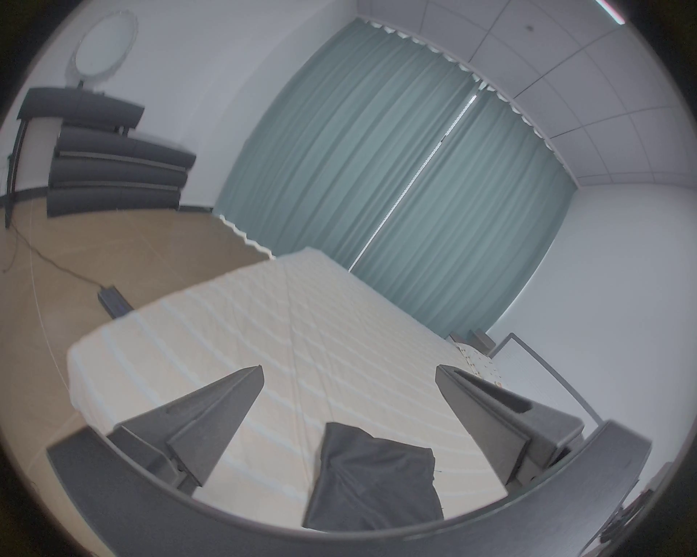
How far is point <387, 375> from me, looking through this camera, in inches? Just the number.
24.1
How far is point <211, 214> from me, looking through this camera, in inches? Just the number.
69.3
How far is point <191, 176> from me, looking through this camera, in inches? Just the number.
49.3
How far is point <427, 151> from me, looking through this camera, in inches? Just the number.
55.5
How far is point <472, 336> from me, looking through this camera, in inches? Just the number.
73.2
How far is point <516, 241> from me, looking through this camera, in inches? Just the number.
59.5
